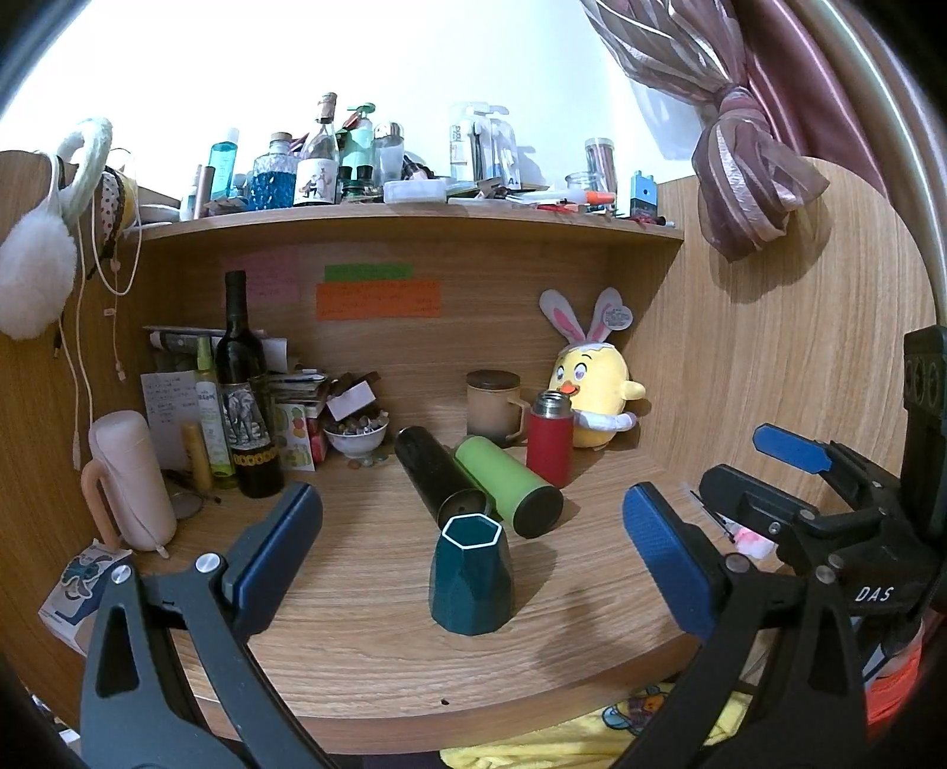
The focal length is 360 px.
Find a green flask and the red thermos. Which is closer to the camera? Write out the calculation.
Green flask: pixel (509, 485), depth ≈ 38.7 cm
Red thermos: pixel (549, 441), depth ≈ 45.6 cm
Compare the depths: 38.7 < 45.6
Closer: green flask
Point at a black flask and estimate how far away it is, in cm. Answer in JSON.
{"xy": [435, 471], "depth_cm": 41.5}
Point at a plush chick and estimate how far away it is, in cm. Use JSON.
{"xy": [592, 394], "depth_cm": 54.8}
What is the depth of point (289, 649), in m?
0.207
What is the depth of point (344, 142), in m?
0.441
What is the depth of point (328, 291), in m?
0.557
